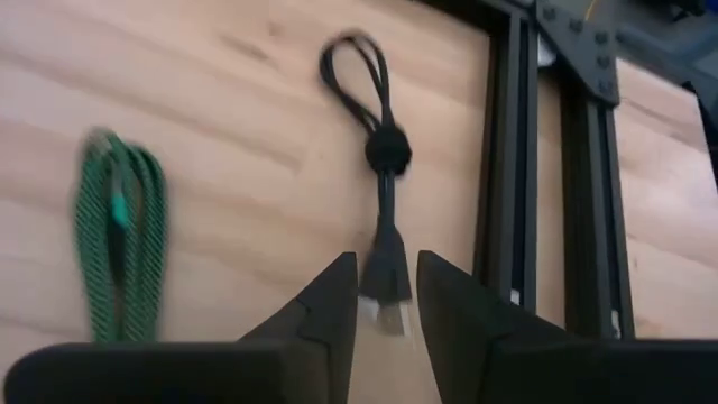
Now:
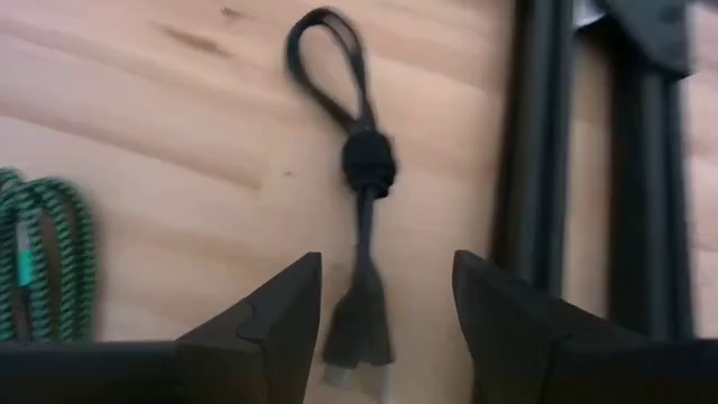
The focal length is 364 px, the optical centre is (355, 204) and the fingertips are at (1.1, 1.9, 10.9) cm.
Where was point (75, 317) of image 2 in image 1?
[155, 260]
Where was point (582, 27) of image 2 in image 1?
[542, 68]
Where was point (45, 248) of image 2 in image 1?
[135, 202]
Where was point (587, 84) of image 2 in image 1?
[546, 111]
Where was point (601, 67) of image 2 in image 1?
[555, 99]
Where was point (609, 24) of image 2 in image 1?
[558, 66]
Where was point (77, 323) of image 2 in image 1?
[156, 268]
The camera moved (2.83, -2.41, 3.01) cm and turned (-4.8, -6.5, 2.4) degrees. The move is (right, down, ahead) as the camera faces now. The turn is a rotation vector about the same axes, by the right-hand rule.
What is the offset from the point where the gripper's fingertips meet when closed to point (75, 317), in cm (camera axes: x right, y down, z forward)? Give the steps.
In image 1: (155, 260)
Lens distortion: small
Corrected for the turn = (155, 260) rotated by (4.8, 6.5, -2.4) degrees = (209, 234)
Disparity in x = 209 - 75 = 134 px
Pixels from centre = 209 - 355 = -146 px
Depth = (focal length · move right - pixels from centre · move ahead) / disparity = (364 · 2.83 - (-146) · 3.01) / 134 = (1030.12 - (-439.46)) / 134 = 1469.58 / 134 = 11.0 cm
Right of the camera = (x - centre x) · depth / focal length = (75 - 355) · 11.0 / 364 = -8.5 cm
Down from the camera = (y - centre y) · depth / focal length = (317 - 204) · 11.0 / 364 = 3.4 cm
Offset = (right, down, depth) - fingertips = (-8.5, 3.4, 11.0) - (1.1, 1.9, 10.9) = (-9.6, 1.5, 0.1) cm
If I closed now, would that point be between the fingertips? no
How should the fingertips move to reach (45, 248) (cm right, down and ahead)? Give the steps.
In image 1: (135, 202)
Lens distortion: small
Corrected for the turn = (135, 202) rotated by (4.8, 6.5, -2.4) degrees = (187, 180)
Disparity in x = 187 - 45 = 142 px
Pixels from centre = 187 - 355 = -168 px
Depth = (focal length · move right - pixels from centre · move ahead) / disparity = (364 · 2.83 - (-168) · 3.01) / 142 = (1030.12 - (-505.68)) / 142 = 1535.8 / 142 = 10.8 cm
Right of the camera = (x - centre x) · depth / focal length = (45 - 355) · 10.8 / 364 = -9.2 cm
Down from the camera = (y - centre y) · depth / focal length = (248 - 204) · 10.8 / 364 = 1.3 cm
Offset = (right, down, depth) - fingertips = (-9.2, 1.3, 10.8) - (1.1, 1.9, 10.9) = (-10.3, -0.6, -0.1) cm
If I closed now, would that point be between the fingertips? no
